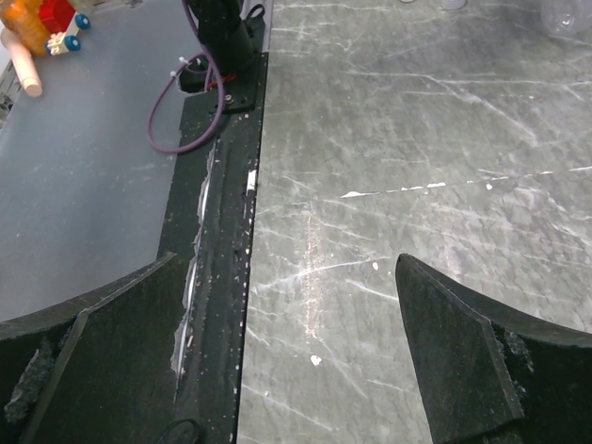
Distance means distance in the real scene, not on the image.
[request] Pixel (319, 408) from pixel (251, 362), distance? Answer in a sentence.
[reply] As the crow flies, pixel (319, 408) to pixel (251, 362) is 8 cm.
[request] Pixel (241, 425) and pixel (473, 312): which is further from the camera? Answer in a sentence.
[reply] Of pixel (241, 425) and pixel (473, 312), the more remote from the camera is pixel (241, 425).
[request] distance between pixel (474, 24) and pixel (241, 425)? Answer in a sentence.
[reply] Measured in 3D, the distance from pixel (474, 24) to pixel (241, 425) is 55 cm.
[request] For this image, determine the depth of pixel (251, 362). Answer in a sentence.
[reply] Pixel (251, 362) has a depth from the camera of 36 cm.
[request] Find the distance between pixel (319, 408) and the camera. Answer in a sentence.
[reply] Along the camera's viewing axis, pixel (319, 408) is 32 cm out.
[request] Depth to pixel (27, 191), please. Answer in a sentence.
[reply] Pixel (27, 191) lies at roughly 56 cm from the camera.
